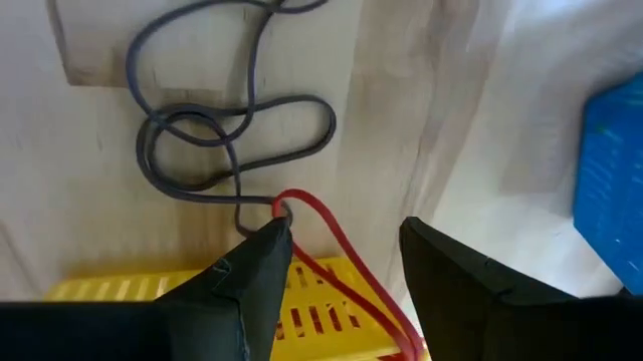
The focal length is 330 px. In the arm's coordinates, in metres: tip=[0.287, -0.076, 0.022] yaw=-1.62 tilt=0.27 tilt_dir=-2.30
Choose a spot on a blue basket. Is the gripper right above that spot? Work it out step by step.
Blue basket: at (608, 205)
Spot straight below the gripper: (328, 182)
Error right in the image ≈ 0.133 m
Error up in the image ≈ -0.018 m
Image right, in the arm's axes = (cos(yaw), sin(yaw)) = (cos(-1.62), sin(-1.62)) = (-0.049, -0.999)
Image up, in the arm's axes = (-sin(yaw), cos(yaw)) = (0.999, -0.049)
Move = error right * image right + error up * image up = 0.133 * (-0.049, -0.999) + (-0.018) * (0.999, -0.049) = (-0.024, -0.132) m
Target = tip + move = (0.287, -0.076) + (-0.024, -0.132) = (0.263, -0.208) m
Distance to move = sqrt((-0.024)^2 + (-0.132)^2) = 0.134 m
Lined up (within 0.02 m)? 0.134 >= 0.02, so no
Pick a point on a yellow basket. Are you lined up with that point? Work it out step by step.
Yellow basket: at (327, 330)
Spot straight below the gripper: (328, 182)
Error right in the image ≈ -0.010 m
Error up in the image ≈ -0.036 m
Image right, in the arm's axes = (cos(yaw), sin(yaw)) = (cos(-1.62), sin(-1.62)) = (-0.049, -0.999)
Image up, in the arm's axes = (-sin(yaw), cos(yaw)) = (0.999, -0.049)
Move = error right * image right + error up * image up = -0.010 * (-0.049, -0.999) + (-0.036) * (0.999, -0.049) = (-0.035, 0.012) m
Target = tip + move = (0.287, -0.076) + (-0.035, 0.012) = (0.252, -0.064) m
Distance to move = sqrt((-0.035)^2 + 0.012^2) = 0.037 m
Lined up (within 0.02 m)? 0.037 >= 0.02, so no
